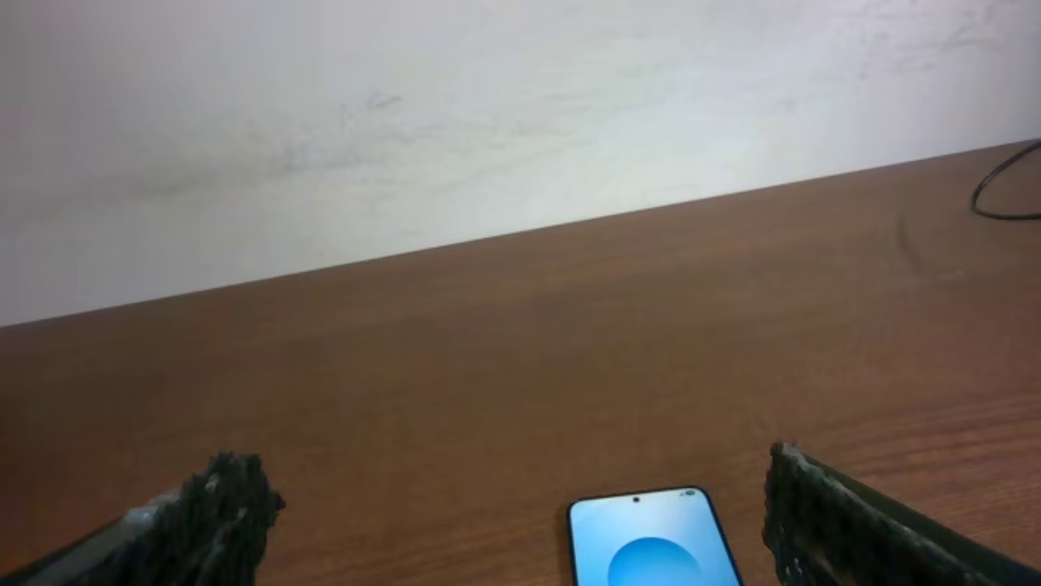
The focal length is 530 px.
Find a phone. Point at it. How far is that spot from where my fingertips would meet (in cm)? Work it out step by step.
Where the fingertips would meet: pixel (516, 481), depth ≈ 9.5 cm
Phone: pixel (648, 542), depth ≈ 25.9 cm
Ahead = object depth − fingertip depth = 25.9 − 9.5 = 16.4 cm
Right of the fingertips ≈ 6.3 cm
Down from the fingertips ≈ 8.9 cm
Total distance = √(ahead² + right² + down²) = √(16.4² + 6.3² + 8.9²) = 19.7 cm
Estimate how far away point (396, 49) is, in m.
0.520
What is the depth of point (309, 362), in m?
0.450
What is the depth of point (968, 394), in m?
0.321
